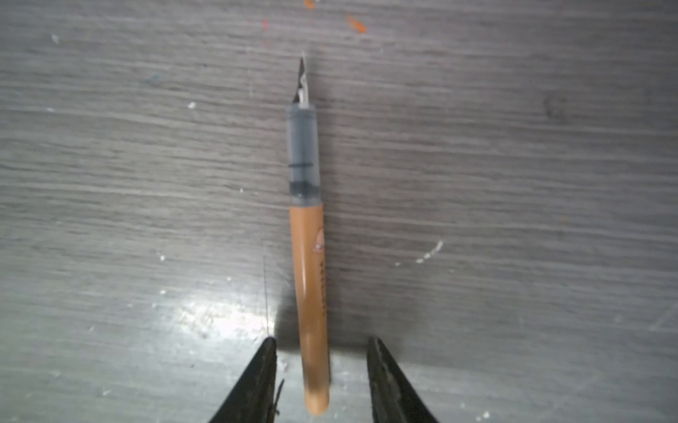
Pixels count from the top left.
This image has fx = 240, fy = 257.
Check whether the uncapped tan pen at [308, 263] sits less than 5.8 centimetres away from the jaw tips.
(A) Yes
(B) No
A

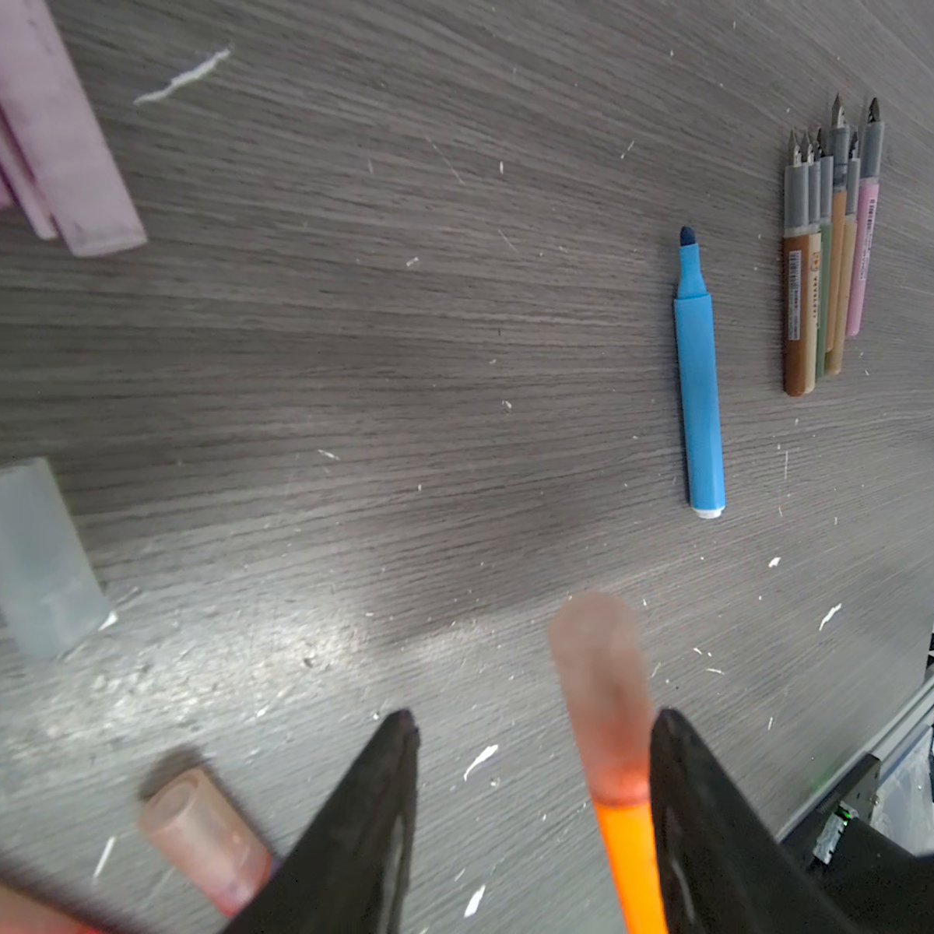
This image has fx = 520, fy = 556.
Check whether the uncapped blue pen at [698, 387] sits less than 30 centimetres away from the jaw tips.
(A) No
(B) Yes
B

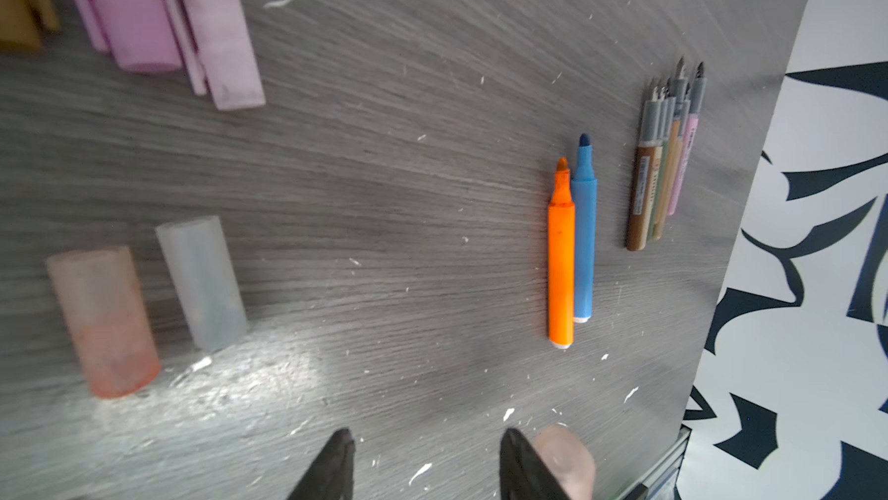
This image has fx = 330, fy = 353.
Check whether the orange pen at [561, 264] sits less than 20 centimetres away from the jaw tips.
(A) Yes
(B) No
A

